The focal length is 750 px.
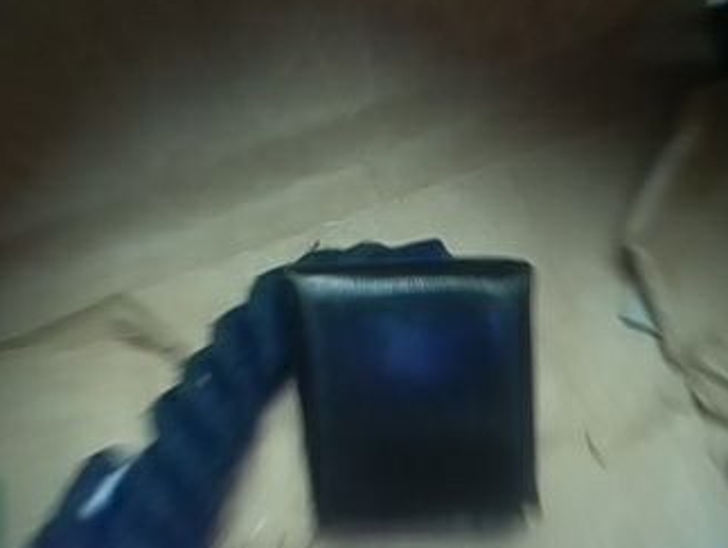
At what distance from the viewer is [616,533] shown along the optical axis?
14.5cm

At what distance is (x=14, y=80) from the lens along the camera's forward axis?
13.5 cm

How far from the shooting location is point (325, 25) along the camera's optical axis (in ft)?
0.523

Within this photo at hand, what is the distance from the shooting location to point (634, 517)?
0.478ft

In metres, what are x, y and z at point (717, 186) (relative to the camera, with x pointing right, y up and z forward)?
(0.081, 0.021, 0.170)

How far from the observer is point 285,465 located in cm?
14.5

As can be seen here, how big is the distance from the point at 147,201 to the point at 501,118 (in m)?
0.080

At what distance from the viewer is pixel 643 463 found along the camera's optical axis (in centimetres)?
14.9

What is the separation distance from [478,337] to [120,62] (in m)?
0.085

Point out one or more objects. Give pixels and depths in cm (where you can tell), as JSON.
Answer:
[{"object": "black box", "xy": [418, 393], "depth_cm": 12.9}, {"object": "dark navy rope", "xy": [170, 485]}]

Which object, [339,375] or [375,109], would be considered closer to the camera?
[339,375]

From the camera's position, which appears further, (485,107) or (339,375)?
(485,107)

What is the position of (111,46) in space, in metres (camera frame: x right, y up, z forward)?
(-0.047, 0.042, 0.142)

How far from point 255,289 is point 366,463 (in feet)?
0.145

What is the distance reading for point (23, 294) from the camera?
153mm

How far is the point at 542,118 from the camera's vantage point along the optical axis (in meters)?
0.173

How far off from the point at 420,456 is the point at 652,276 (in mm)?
69
